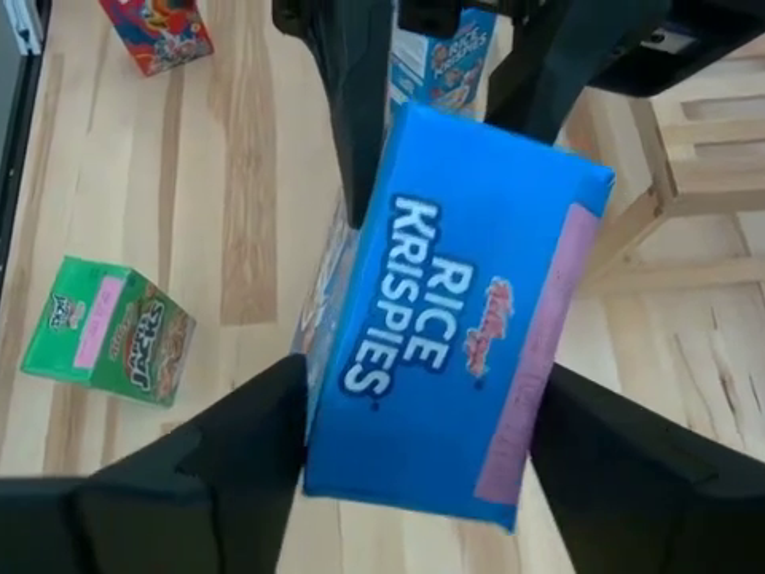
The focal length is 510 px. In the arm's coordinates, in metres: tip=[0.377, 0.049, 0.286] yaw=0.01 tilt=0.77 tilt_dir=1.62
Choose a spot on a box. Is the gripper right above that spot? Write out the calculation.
Box: pixel (450, 311)
Going straight down, the gripper lands at: (416, 378)
Error right in the picture: about 0.004 m
Error up in the picture: about 0.005 m
Picture right, in the arm's axes = (cos(yaw), sin(yaw)) = (cos(0.01), sin(0.01)) = (1.000, 0.010)
Picture up, in the arm's axes = (-sin(yaw), cos(yaw)) = (-0.010, 1.000)
Move = error right * picture right + error up * picture up = 0.004 * (1.000, 0.010) + 0.005 * (-0.010, 1.000) = (0.004, 0.005) m
Target = tip + move = (0.377, 0.049) + (0.004, 0.005) = (0.381, 0.054) m
Length of the move = sqrt(0.004^2 + 0.005^2) = 0.006 m
Lined up (within 0.02 m)? 0.006 < 0.02, so yes
